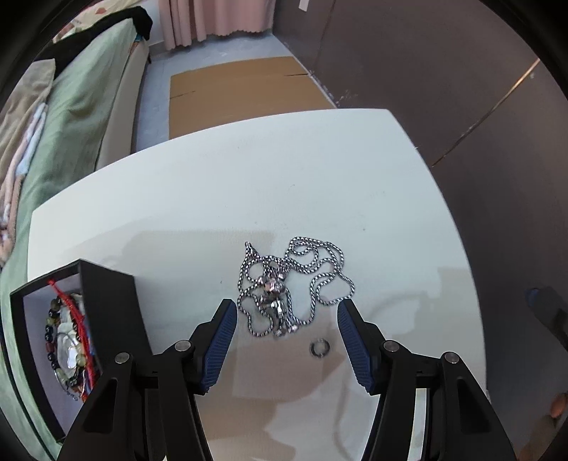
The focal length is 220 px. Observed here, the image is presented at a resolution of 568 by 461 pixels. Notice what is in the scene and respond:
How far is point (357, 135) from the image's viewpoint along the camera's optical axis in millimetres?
179

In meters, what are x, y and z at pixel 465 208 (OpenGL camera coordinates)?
(0.460, 0.097, -0.412)

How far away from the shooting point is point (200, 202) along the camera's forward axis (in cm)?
14.7

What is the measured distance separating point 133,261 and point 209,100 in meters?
0.890

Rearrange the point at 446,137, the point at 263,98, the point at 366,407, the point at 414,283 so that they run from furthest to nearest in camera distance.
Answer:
1. the point at 263,98
2. the point at 446,137
3. the point at 414,283
4. the point at 366,407

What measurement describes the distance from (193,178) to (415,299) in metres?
0.196

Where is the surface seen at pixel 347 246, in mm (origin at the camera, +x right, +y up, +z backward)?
(44, 0, -151)

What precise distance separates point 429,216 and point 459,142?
422 mm

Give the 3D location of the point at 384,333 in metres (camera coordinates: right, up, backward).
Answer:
(0.071, -0.063, -0.138)

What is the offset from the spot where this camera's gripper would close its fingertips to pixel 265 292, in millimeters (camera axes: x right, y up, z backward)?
(-13, 6, -6)

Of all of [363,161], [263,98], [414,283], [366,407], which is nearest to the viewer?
[366,407]

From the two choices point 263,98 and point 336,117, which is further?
point 263,98

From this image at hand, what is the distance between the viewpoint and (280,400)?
11.9 cm

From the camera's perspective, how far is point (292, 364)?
127mm

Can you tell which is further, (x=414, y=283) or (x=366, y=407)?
(x=414, y=283)

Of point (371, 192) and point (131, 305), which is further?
point (371, 192)

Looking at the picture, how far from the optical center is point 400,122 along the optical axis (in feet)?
1.708

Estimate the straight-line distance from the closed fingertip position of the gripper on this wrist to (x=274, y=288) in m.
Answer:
0.013

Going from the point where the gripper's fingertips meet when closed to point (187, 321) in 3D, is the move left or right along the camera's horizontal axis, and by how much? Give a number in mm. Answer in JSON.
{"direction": "left", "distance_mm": 63}

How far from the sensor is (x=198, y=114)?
70.4 centimetres

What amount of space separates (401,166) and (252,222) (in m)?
0.148

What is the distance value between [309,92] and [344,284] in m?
0.977

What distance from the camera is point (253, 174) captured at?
0.157 metres

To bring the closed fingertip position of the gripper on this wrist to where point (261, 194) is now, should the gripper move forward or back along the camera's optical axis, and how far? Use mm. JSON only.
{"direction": "forward", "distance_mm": 23}

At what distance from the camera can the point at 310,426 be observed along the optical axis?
0.377 ft

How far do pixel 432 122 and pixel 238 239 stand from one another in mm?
596

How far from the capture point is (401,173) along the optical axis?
0.174m
